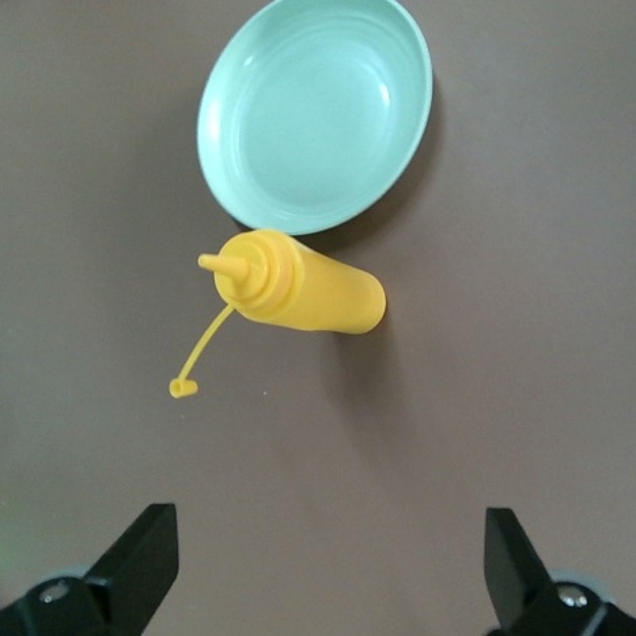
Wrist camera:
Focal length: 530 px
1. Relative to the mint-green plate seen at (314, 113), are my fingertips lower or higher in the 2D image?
Lower.
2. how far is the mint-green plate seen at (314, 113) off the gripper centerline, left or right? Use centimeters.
Left: 3.1 cm.
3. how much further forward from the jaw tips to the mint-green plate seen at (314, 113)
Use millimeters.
286 mm.
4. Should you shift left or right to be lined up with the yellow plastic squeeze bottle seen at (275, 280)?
Left.
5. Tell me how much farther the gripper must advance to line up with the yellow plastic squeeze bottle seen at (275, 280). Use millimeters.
97 mm.
